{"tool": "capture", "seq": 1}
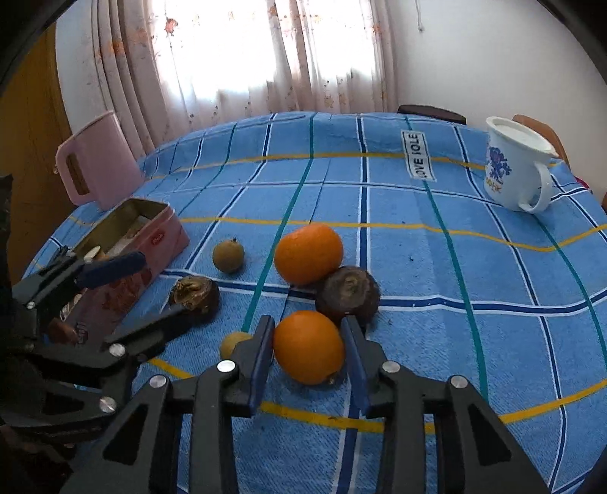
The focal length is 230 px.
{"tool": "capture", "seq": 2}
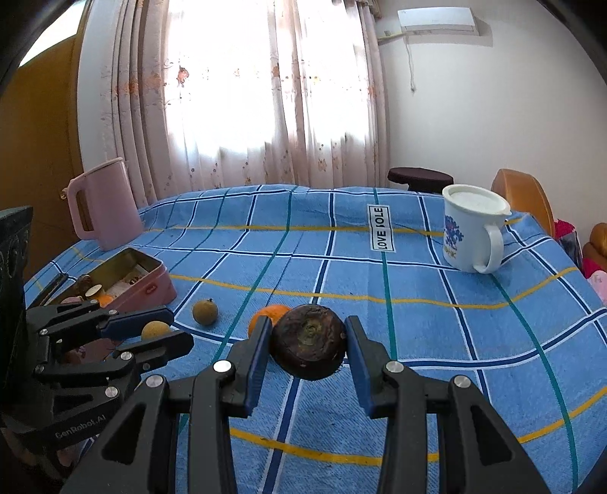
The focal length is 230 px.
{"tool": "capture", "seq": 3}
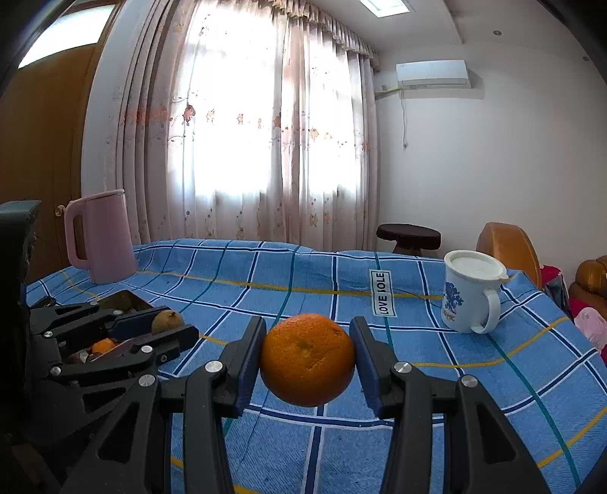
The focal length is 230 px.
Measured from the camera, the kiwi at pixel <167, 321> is 0.141 metres away.
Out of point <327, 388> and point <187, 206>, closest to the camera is point <327, 388>.
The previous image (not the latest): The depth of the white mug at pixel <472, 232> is 0.224 metres.
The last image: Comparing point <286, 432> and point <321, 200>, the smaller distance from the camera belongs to point <286, 432>.
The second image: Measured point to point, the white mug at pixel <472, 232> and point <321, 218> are 0.236 metres apart.
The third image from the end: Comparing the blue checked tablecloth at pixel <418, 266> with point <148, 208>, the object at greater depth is point <148, 208>.
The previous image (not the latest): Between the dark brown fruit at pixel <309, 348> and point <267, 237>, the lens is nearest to the dark brown fruit at pixel <309, 348>.
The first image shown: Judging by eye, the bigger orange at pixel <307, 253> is 0.140 metres from the camera.
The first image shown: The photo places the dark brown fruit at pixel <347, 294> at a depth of 0.130 metres.
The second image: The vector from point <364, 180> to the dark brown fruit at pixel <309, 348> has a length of 2.150 metres.
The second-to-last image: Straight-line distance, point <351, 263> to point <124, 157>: 1.120 metres.
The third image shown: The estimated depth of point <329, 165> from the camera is 1.828 metres.
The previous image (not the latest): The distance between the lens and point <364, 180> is 2.029 metres.
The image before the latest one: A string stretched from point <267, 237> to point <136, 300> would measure 0.228 metres.
